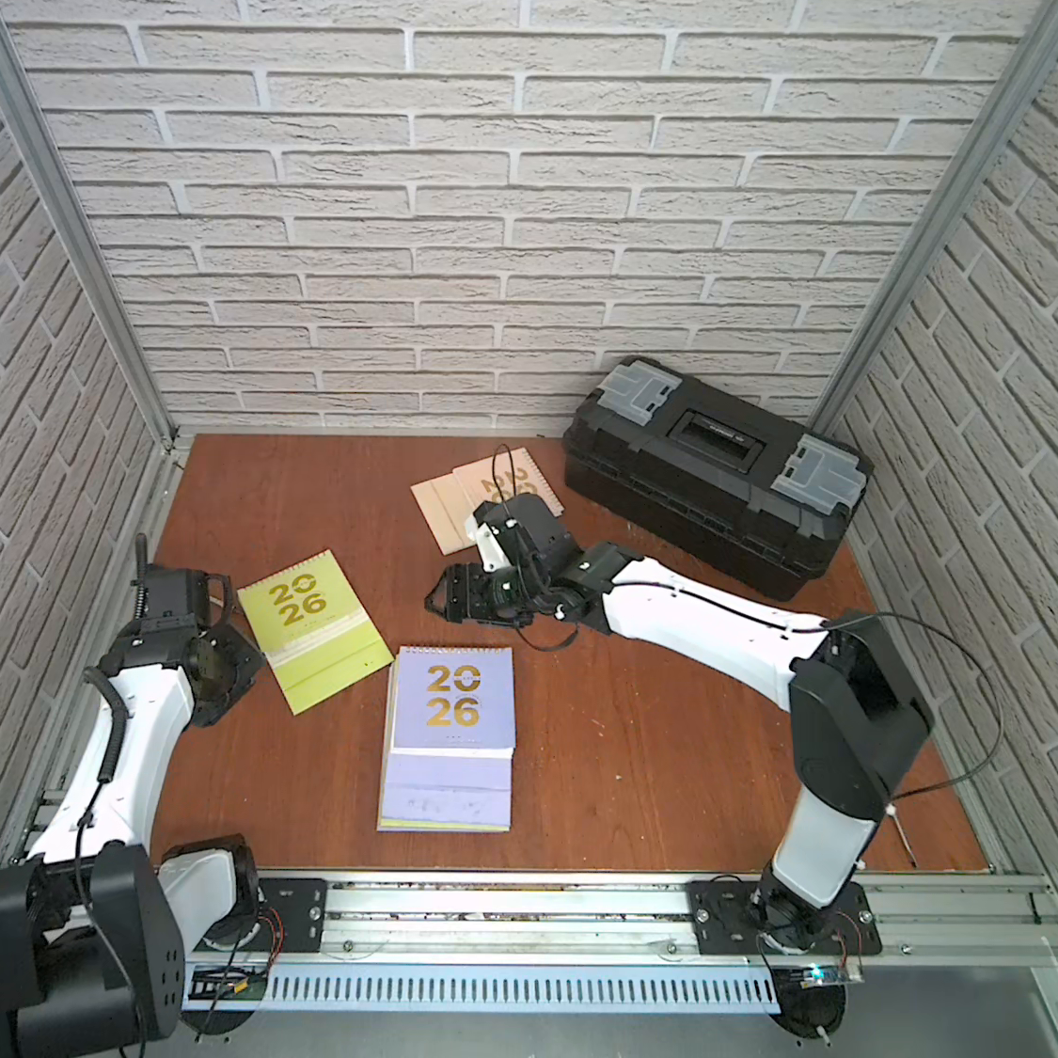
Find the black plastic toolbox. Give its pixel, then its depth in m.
(758, 497), 0.928 m
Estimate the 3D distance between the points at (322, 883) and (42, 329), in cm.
78.6
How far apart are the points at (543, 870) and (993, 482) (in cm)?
73.6
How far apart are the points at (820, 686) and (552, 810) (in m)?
0.463
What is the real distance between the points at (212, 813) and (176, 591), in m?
0.333
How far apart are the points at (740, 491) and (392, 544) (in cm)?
51.9
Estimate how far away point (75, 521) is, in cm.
98.9
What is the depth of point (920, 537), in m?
0.995
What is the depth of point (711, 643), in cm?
54.7
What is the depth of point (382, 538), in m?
1.091
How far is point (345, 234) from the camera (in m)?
0.983
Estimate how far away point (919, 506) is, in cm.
99.8
